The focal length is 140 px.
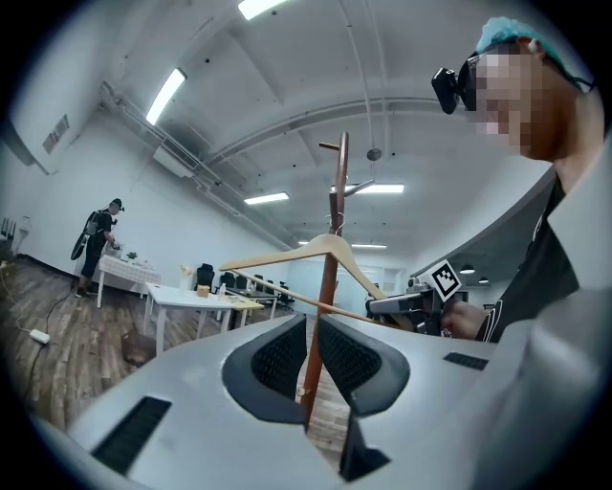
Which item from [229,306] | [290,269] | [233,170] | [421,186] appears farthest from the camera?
[290,269]

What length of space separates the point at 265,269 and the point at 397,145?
18.481 feet

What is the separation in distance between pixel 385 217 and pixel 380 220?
0.247m

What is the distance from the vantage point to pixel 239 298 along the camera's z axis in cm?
212.8

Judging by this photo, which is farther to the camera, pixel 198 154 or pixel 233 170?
pixel 233 170

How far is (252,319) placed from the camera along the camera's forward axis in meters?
3.397

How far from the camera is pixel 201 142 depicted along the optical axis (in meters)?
2.223

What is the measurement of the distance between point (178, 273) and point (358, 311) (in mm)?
5516

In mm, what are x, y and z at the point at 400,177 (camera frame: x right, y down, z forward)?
(1987, -1447, 2669)

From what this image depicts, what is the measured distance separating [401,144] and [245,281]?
5.456 metres

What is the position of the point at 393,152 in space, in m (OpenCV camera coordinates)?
(1.565, -1.688, 2.179)

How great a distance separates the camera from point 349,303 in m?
4.900

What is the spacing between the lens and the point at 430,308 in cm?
21.0

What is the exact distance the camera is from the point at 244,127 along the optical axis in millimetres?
1995

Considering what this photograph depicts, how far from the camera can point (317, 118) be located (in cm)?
177.0

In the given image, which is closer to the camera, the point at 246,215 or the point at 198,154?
the point at 198,154

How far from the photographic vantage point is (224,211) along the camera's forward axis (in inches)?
153.15

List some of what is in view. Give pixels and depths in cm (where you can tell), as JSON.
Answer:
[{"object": "hanger", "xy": [316, 247]}, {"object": "pole", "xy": [340, 189], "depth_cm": 38.6}]
